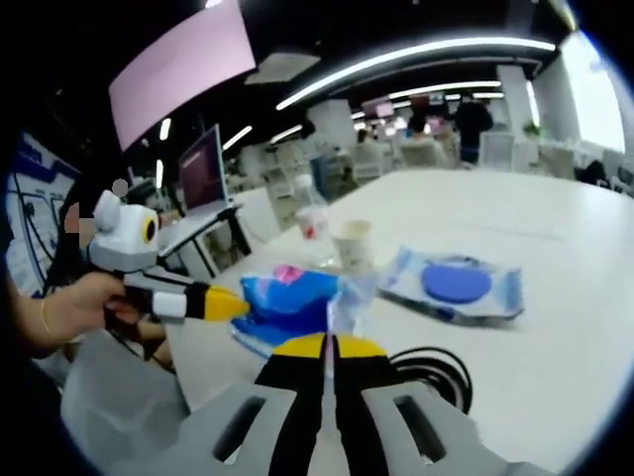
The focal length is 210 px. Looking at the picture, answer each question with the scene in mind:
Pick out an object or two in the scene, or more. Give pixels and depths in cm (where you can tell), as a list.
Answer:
- tissue pack (289,296): 18.8 cm
- blue wipes pack (451,284): 25.2 cm
- coiled black cable (432,367)
- monitor (202,157): 54.2 cm

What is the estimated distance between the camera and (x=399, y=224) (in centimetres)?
49.0

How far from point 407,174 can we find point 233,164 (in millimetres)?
5025

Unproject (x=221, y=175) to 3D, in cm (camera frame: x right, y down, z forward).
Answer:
(-29.0, -18.6, 51.0)

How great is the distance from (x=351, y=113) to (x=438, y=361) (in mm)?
5545

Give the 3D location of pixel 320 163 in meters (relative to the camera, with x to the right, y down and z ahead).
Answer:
(-0.091, -1.284, 3.253)

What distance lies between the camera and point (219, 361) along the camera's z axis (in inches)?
9.75

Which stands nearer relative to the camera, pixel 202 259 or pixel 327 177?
pixel 202 259

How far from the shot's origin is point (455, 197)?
545 mm

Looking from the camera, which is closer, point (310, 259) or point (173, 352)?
point (173, 352)

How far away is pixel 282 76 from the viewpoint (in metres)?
2.627

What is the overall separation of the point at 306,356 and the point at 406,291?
23.2 centimetres

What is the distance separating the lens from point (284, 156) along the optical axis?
510.5 centimetres

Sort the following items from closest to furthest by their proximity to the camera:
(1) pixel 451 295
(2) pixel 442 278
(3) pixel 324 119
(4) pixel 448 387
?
(4) pixel 448 387, (1) pixel 451 295, (2) pixel 442 278, (3) pixel 324 119

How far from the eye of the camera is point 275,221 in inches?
81.54

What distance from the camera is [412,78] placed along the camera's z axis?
350.2 cm

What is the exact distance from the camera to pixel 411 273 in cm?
30.6

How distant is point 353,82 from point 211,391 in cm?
574.1
